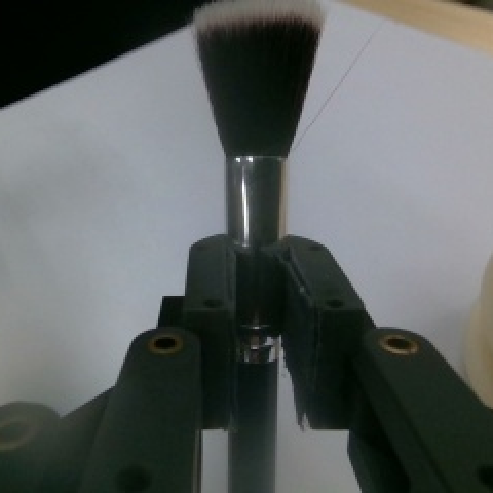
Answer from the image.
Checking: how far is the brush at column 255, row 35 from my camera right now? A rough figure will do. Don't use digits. eight centimetres
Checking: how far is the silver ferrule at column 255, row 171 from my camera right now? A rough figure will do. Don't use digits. eight centimetres
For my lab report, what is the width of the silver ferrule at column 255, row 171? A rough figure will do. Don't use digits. one centimetre
